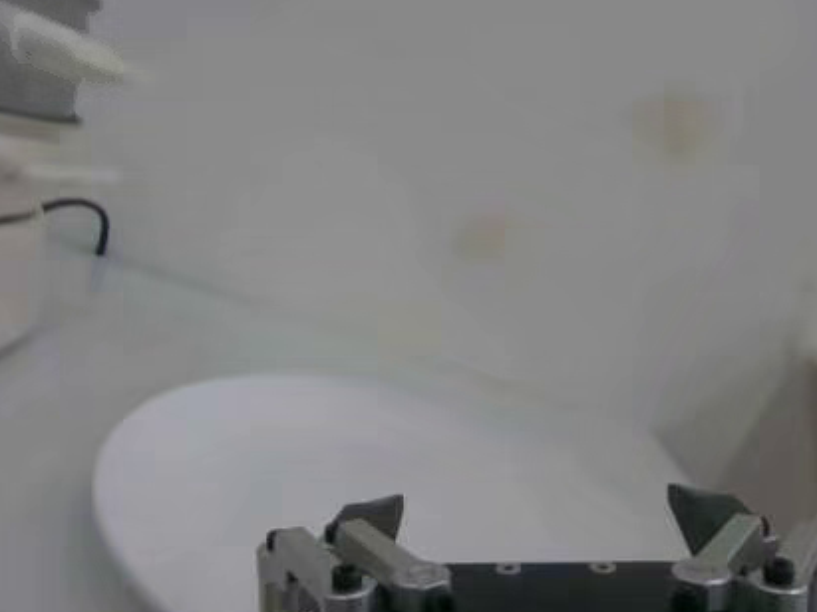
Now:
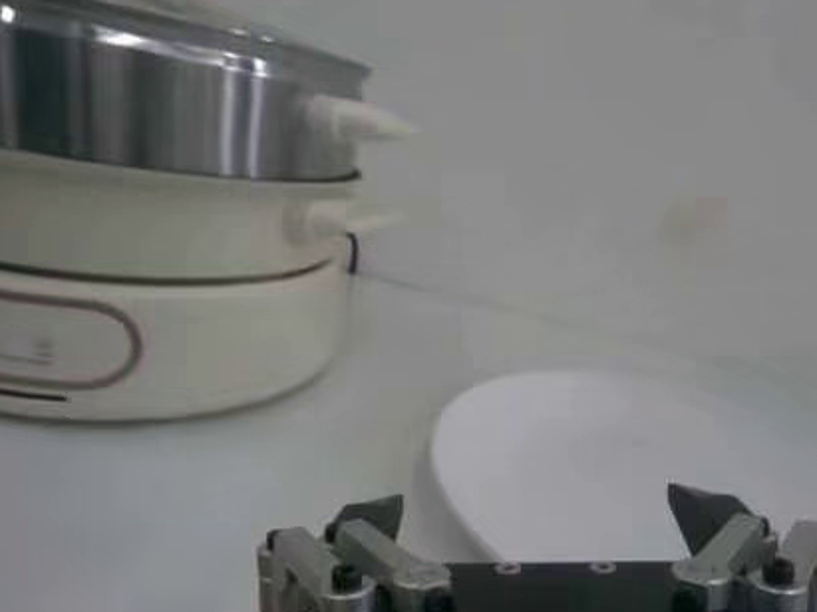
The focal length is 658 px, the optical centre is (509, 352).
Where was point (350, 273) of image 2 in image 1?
[96, 254]
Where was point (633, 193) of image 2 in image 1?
[427, 206]
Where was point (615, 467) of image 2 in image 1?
[350, 483]
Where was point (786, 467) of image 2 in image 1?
[538, 492]
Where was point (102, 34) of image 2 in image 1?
out of view
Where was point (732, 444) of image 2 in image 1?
[489, 466]
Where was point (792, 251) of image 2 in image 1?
[577, 283]
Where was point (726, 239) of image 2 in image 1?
[516, 264]
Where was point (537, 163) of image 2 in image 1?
[329, 161]
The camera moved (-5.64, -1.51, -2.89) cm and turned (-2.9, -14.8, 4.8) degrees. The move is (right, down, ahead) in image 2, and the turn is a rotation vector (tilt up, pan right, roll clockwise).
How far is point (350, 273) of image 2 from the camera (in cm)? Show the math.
In image 1: (96, 254)
Lens distortion: small
Corrected for the turn = (96, 254) rotated by (2.9, 14.8, -4.8) degrees = (295, 257)
Parallax in x = 295 - 350 = -55 px
Pixels from centre = 295 - 509 = -214 px
Depth = (focal length * move right - pixels from centre * move ahead) / parallax = (658 * (-5.64) - (-214) * (-2.89)) / (-55) = (-3711.12 - 618.46) / (-55) = -4329.58 / (-55) = 78.7 cm
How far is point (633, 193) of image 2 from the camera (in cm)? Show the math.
In image 1: (427, 206)
Lens distortion: small
Corrected for the turn = (427, 206) rotated by (2.9, 14.8, -4.8) degrees = (584, 171)
Parallax in x = 584 - 633 = -49 px
Pixels from centre = 584 - 509 = 75 px
Depth = (focal length * move right - pixels from centre * move ahead) / parallax = (658 * (-5.64) - 75 * (-2.89)) / (-49) = (-3711.12 - (-216.75)) / (-49) = -3494.37 / (-49) = 71.3 cm
